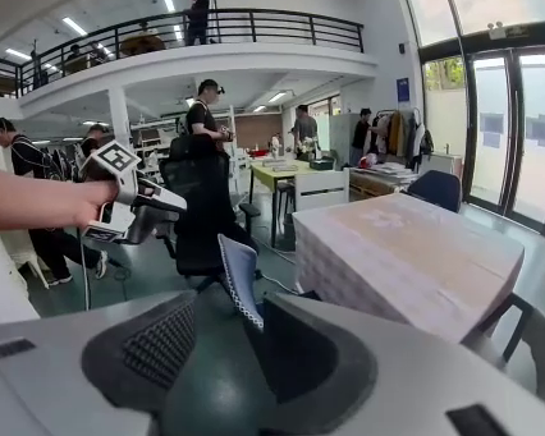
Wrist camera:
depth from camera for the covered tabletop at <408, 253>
0.538 meters
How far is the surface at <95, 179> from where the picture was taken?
0.235 meters
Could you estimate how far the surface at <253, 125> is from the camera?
5.079 meters
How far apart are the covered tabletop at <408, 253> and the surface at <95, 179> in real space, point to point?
0.781 meters
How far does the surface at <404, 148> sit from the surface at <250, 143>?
3.775 meters
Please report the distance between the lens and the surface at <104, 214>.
0.223 meters
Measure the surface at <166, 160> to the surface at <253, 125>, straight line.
4.465 meters
